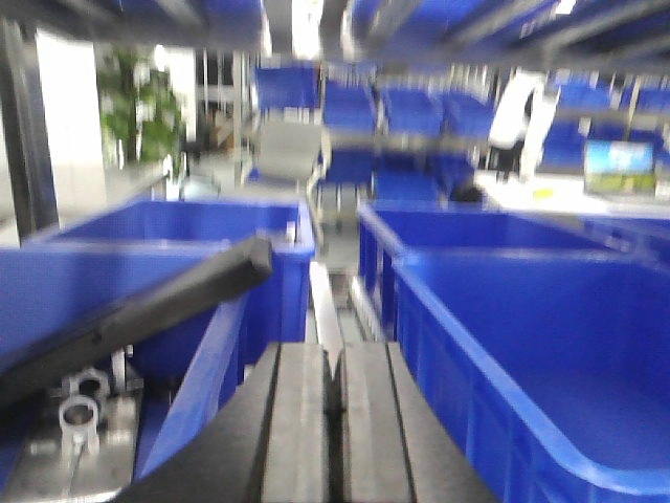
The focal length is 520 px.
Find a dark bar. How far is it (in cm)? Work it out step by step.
Location: (137, 315)
Edge pixels: (123, 301), (142, 339)
Span in the image = sqrt((142 - 123)^2 + (339 - 301)^2) = 42 px
Real span: about 4.0 cm
Depth = focal length * real span / span in the image = 520 * 4.0 / 42 = 49.5 cm
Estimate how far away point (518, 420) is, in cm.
29.8
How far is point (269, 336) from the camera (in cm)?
62.7
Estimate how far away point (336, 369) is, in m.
0.10
